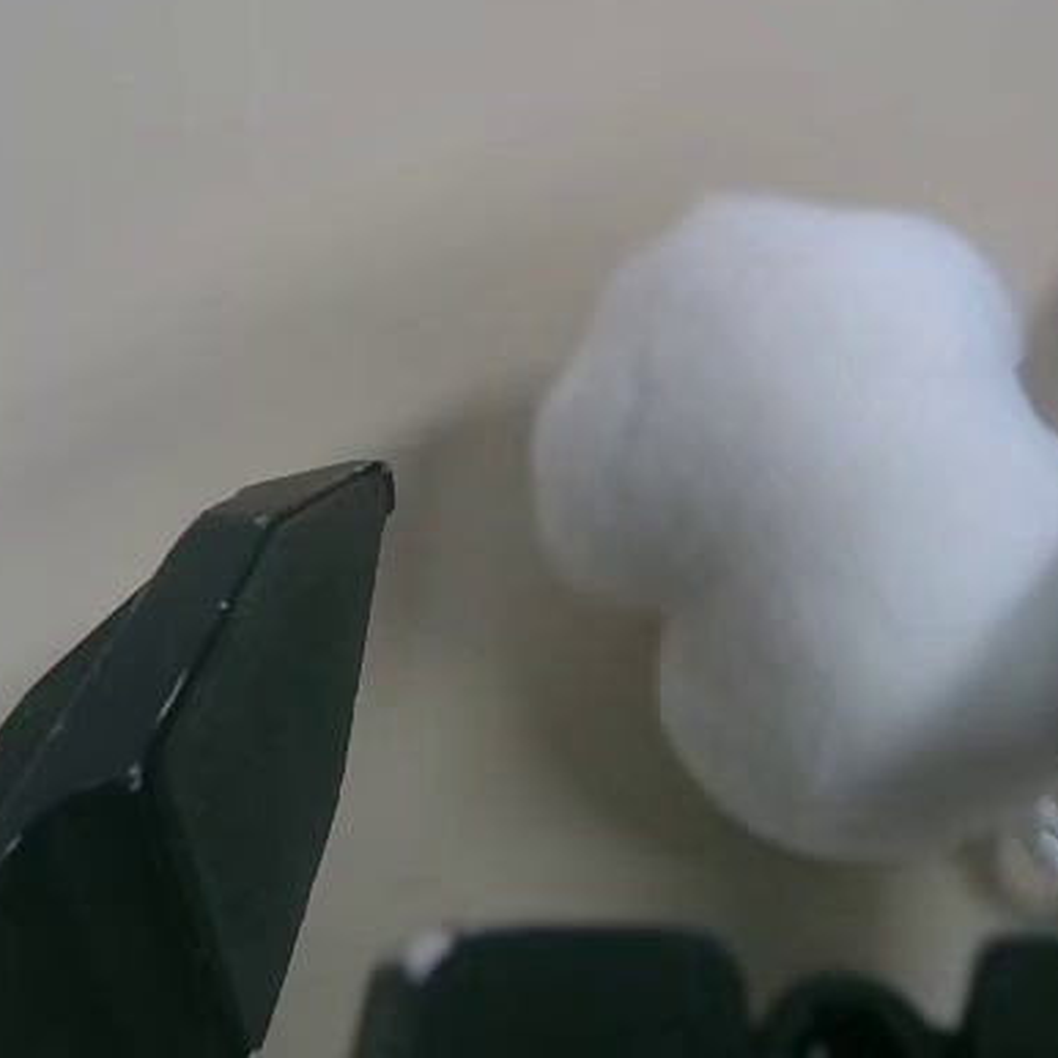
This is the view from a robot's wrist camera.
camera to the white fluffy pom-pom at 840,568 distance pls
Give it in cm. Estimated at 9.1 cm.
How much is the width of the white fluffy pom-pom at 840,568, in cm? 4.3 cm
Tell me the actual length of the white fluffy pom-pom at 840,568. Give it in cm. Looks like 6.4 cm.
